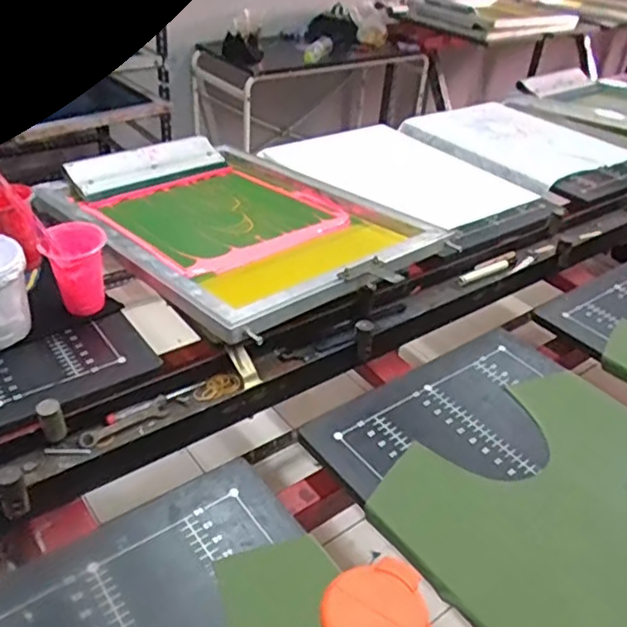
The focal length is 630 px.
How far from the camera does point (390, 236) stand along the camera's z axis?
1.061m

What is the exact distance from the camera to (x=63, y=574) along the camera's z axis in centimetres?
59.7

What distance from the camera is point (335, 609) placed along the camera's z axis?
1.173 ft

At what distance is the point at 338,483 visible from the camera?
738mm

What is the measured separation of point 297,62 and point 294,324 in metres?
1.966

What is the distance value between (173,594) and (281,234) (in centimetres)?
62.7

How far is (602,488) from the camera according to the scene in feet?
2.391

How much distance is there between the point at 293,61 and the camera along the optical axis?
2.543 metres

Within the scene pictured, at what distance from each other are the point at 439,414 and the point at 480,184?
855 millimetres

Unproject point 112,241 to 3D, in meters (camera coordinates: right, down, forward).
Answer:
(-0.311, -0.112, 0.967)

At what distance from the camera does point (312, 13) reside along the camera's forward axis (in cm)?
244.1

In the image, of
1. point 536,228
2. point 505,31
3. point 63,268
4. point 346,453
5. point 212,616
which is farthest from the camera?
point 505,31

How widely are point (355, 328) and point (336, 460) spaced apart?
0.194m

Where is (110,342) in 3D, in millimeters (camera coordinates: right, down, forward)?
(-282, 40, 870)

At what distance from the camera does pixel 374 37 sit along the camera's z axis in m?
2.426

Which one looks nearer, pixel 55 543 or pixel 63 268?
pixel 55 543

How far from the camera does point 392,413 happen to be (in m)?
0.802

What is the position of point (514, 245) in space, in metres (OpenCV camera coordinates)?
(0.372, -0.126, 1.157)

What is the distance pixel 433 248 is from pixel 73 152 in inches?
64.87

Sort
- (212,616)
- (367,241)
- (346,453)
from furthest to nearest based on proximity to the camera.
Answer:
(367,241), (346,453), (212,616)

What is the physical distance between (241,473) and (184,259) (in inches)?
15.99

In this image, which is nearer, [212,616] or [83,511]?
[212,616]

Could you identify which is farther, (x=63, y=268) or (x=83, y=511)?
(x=63, y=268)
